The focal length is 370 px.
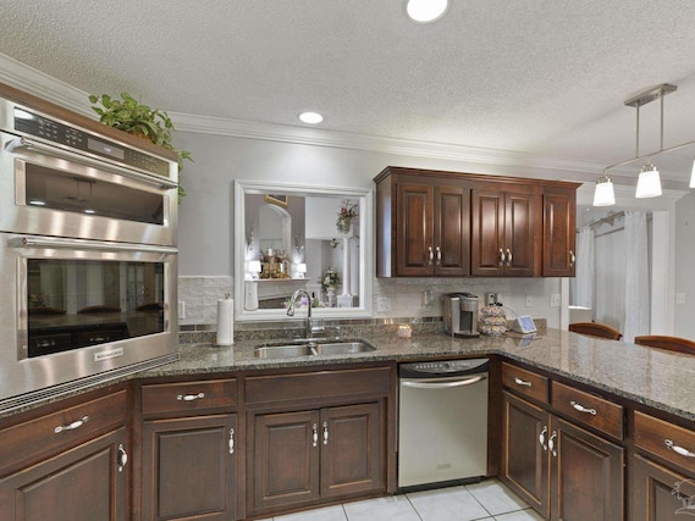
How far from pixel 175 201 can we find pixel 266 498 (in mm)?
1731

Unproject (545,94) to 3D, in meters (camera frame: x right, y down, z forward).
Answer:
(1.18, -0.99, 2.19)

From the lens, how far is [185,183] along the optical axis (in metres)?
2.62

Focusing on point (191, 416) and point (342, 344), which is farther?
point (342, 344)

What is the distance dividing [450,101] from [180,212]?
1.97m

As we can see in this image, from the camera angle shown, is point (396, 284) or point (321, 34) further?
point (396, 284)

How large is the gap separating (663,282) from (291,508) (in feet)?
13.5

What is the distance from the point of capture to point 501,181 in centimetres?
289

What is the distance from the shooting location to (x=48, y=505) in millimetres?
1495

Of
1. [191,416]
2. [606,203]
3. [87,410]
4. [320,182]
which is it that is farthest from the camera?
[320,182]

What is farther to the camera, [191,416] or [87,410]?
[191,416]

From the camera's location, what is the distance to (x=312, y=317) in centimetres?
280

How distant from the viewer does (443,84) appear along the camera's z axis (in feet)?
6.90

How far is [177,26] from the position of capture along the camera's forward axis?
5.28ft

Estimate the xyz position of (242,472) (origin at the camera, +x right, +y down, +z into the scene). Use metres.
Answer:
(-0.57, 1.16, 2.01)

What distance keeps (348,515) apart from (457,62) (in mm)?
2553

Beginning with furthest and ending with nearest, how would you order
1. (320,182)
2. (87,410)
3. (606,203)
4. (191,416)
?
1. (320,182)
2. (606,203)
3. (191,416)
4. (87,410)

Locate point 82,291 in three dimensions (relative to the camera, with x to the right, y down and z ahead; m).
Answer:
(-1.17, 0.14, 1.64)

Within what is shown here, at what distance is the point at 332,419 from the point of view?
215cm

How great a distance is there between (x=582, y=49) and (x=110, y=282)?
249 cm

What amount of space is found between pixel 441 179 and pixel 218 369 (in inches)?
78.9

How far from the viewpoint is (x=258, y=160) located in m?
2.74

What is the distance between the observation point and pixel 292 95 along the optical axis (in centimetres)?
225
